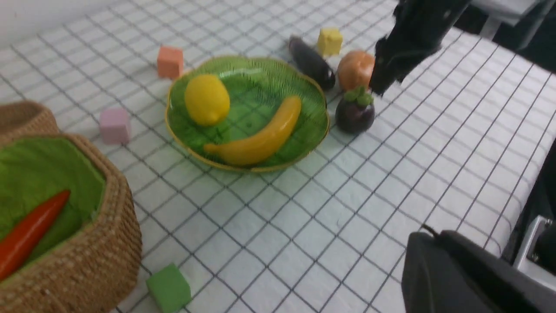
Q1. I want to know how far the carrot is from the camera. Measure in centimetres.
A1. It's roughly 40.6 cm from the lens.

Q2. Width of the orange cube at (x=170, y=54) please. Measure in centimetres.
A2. Just about 4.2 cm.

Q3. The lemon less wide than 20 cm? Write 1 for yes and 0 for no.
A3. 1

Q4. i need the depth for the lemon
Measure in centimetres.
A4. Roughly 57.1 cm from the viewpoint.

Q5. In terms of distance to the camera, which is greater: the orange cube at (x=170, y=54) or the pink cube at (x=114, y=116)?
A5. The orange cube, it's more distant.

